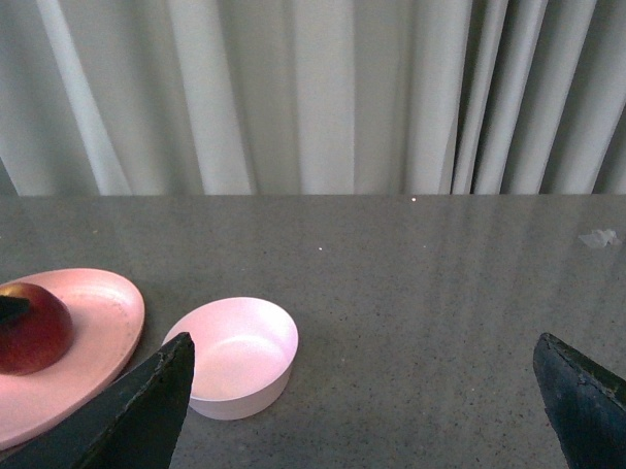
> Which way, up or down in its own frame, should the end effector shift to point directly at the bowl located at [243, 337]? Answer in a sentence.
In the gripper's frame, pointing straight at the bowl located at [243, 337] requires the gripper to move down.
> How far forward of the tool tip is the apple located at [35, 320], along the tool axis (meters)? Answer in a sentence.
Ignoring sideways offset, the apple located at [35, 320] is ahead of the fingertips along the gripper's pointing direction by 0.214 meters.
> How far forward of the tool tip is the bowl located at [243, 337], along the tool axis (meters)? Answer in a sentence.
Ignoring sideways offset, the bowl located at [243, 337] is ahead of the fingertips along the gripper's pointing direction by 0.245 meters.
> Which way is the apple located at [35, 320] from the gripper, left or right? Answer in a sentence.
To bring the tool in line with the apple located at [35, 320], nudge it left.
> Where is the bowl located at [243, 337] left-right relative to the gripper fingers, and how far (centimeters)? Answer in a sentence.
The sideways correction needed to align the end effector with the bowl located at [243, 337] is 9.8 centimeters to the left.
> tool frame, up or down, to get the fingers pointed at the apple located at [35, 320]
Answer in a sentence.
To aim directly at the apple located at [35, 320], the end effector must shift, in its own frame, down.
